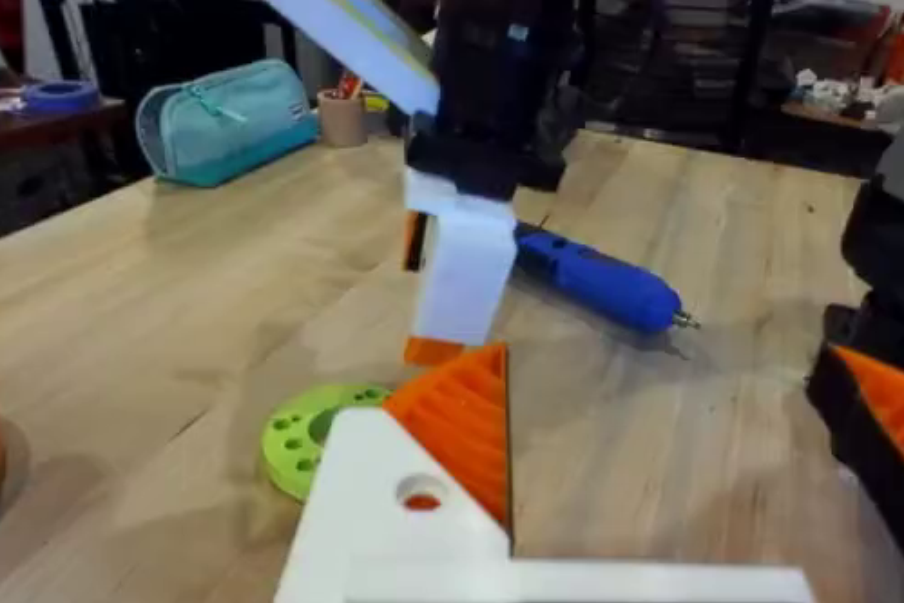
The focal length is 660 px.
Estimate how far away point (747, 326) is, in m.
0.554
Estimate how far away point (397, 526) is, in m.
0.105
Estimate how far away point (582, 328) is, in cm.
53.7
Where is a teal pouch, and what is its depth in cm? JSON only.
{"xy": [223, 116], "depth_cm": 71.6}
